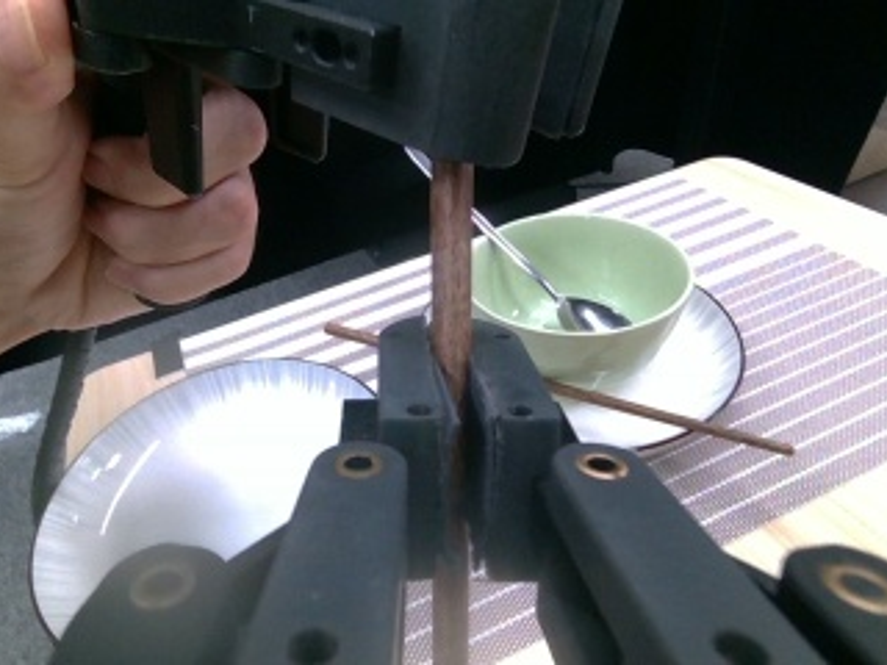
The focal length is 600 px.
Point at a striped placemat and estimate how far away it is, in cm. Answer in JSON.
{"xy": [863, 353], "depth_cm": 34.4}
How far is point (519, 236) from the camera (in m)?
0.374
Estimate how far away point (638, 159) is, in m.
1.727
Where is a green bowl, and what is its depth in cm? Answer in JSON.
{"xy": [608, 259], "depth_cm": 36.2}
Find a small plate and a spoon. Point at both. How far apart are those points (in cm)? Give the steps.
Small plate: pixel (184, 477), depth ≈ 32.7 cm
Spoon: pixel (583, 314), depth ≈ 35.1 cm
Offset in the image plane ≈ 24.2 cm
Depth offset = 35.1 - 32.7 = 2.4 cm
Total distance = √(offset in the image plane² + depth offset²) = √(24.2² + 2.4²) = 24.3 cm
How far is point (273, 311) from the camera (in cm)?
46.9
